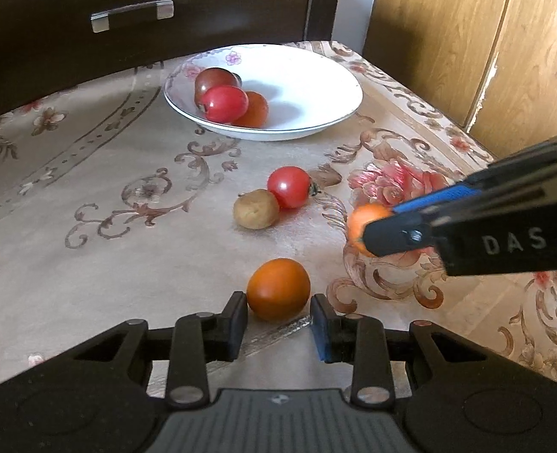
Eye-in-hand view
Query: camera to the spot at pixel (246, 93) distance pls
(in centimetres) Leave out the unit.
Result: 24.5
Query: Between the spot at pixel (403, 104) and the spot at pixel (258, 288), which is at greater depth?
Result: spot at pixel (403, 104)
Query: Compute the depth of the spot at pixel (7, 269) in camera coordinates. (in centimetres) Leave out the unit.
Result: 15.7
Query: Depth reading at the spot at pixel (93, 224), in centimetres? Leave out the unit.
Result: 19.2
